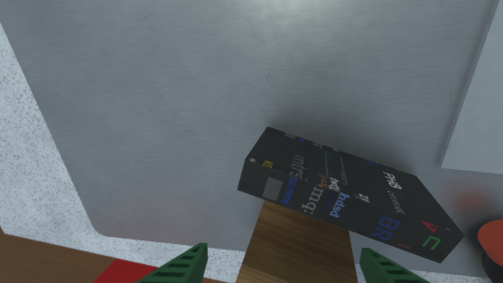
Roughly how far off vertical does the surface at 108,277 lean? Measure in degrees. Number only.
0

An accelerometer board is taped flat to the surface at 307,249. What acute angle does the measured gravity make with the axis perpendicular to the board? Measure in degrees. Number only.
90

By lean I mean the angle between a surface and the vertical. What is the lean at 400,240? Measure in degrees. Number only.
90

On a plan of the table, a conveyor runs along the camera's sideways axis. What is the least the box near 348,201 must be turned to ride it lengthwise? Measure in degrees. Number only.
14

